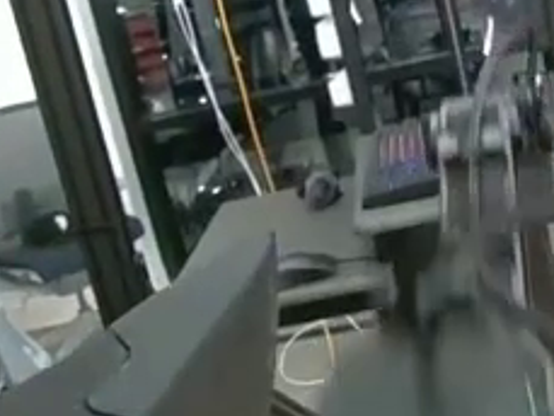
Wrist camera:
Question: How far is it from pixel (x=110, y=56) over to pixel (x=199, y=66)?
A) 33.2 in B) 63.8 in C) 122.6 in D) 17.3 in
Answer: D) 17.3 in

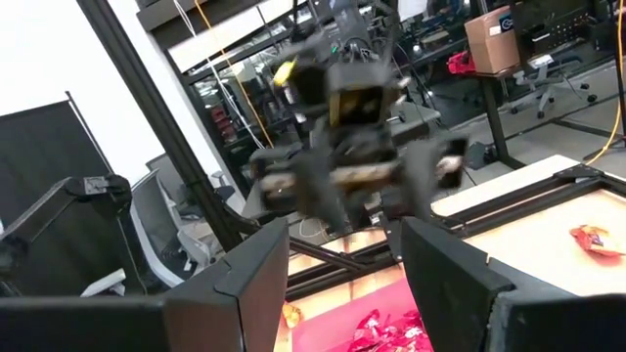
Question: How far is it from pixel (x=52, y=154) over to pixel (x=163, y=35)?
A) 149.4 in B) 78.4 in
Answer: B) 78.4 in

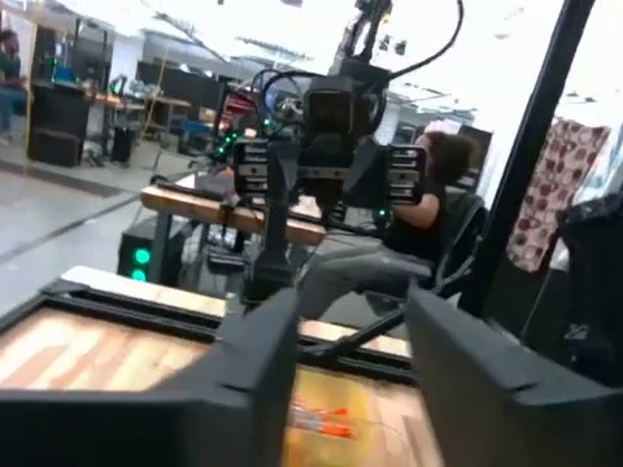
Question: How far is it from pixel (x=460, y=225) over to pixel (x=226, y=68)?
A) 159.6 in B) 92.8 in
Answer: A) 159.6 in

